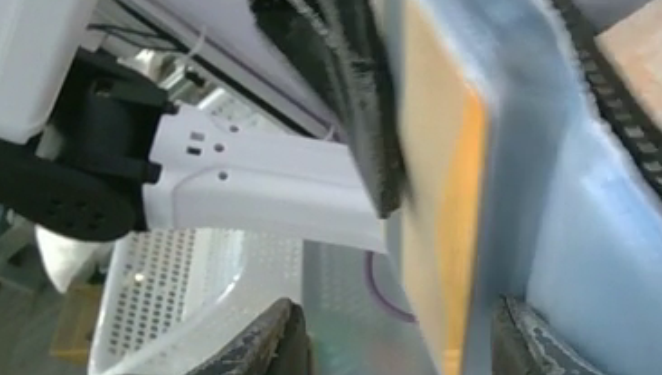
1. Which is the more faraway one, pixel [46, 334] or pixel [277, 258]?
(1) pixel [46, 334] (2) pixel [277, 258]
1
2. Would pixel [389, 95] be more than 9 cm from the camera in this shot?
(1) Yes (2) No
1
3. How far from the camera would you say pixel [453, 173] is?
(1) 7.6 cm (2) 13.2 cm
2
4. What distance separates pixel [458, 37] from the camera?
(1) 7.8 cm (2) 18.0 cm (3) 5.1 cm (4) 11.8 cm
4
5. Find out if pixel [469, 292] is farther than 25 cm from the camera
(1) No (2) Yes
1
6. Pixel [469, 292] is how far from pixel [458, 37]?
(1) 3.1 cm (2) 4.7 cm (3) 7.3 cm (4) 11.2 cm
2
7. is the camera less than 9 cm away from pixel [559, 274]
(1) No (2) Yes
1
